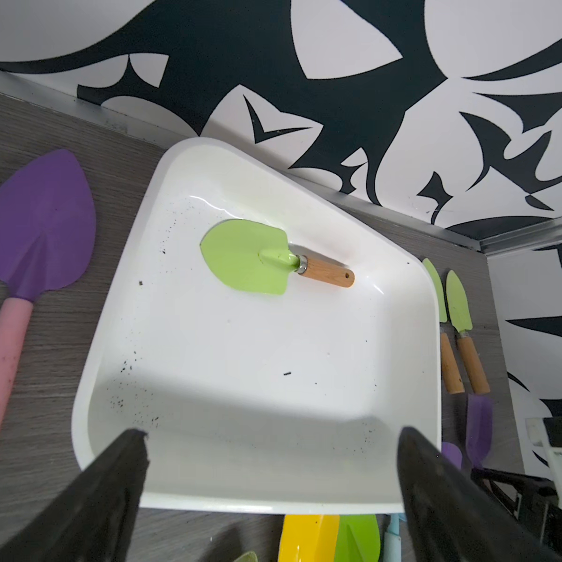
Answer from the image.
(1) How far in front of the tool tip does the purple shovel at <41, 232> sit along the approach axis, ignoring sideways offset (centimetres)?
Solution: About 16.0 cm.
(2) For the purple shovel at <41, 232>, what's the left/right correction for the gripper (centimetres)?
Solution: Left 16.8 cm.
